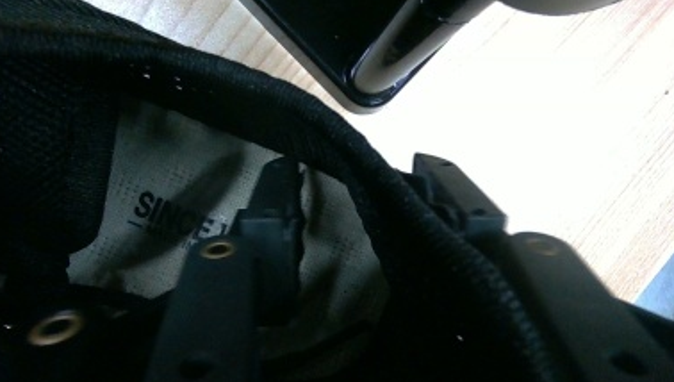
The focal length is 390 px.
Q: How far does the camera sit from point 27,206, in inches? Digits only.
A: 4.1
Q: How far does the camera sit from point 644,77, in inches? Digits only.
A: 7.2
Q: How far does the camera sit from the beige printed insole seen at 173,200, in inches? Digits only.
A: 5.2
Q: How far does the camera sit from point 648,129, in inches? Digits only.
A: 7.3
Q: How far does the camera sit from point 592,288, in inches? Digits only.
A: 2.6
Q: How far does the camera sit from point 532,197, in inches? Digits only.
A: 6.8
